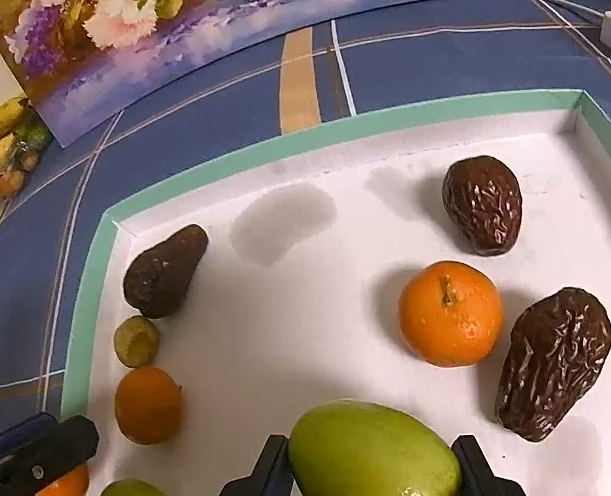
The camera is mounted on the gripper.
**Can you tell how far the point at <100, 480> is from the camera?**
16.9 cm

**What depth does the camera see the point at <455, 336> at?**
12.4 cm

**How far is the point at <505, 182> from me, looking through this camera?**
15.2 cm

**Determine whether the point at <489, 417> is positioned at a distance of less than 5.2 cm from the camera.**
no

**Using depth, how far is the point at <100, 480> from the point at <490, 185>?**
23.8 cm

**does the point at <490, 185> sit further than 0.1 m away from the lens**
yes

